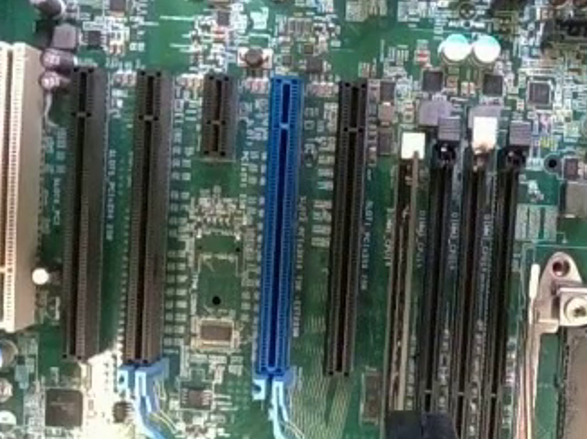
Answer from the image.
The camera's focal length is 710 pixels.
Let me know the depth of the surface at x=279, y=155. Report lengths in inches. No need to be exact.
The camera is 8 in from the surface at x=279, y=155.

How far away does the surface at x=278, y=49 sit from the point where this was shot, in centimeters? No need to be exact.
Around 22 cm.

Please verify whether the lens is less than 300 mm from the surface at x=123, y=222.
yep

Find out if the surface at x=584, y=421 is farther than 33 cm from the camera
nope

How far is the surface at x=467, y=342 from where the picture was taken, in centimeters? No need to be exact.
Looks like 21 cm.

